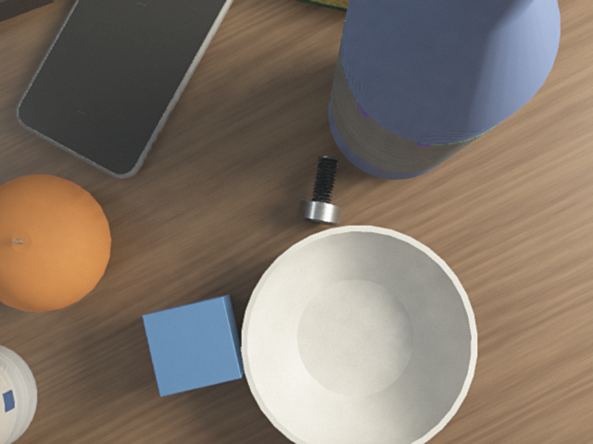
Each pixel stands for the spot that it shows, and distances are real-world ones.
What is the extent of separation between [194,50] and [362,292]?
16.3 centimetres

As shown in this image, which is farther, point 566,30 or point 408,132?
point 566,30

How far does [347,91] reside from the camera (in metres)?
0.366

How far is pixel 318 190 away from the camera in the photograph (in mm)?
491

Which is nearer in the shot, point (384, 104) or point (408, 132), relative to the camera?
point (384, 104)

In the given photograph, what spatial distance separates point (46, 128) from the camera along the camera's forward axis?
1.637ft

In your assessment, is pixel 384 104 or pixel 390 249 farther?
pixel 390 249

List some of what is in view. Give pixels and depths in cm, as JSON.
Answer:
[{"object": "cube", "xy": [194, 345], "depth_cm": 46.0}]

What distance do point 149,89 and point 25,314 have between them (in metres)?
0.143

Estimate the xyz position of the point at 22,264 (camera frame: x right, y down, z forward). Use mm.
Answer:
(-132, 20, 439)

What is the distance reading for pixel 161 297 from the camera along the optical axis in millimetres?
503

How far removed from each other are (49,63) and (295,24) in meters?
0.138

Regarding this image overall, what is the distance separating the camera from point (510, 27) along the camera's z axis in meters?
0.271

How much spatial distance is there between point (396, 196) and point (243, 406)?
5.66 inches

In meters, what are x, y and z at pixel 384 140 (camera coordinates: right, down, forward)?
(0.037, -0.034, 0.380)

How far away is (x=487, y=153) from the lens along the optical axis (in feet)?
1.662

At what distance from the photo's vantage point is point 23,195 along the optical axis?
0.446m

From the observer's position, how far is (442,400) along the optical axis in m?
0.473
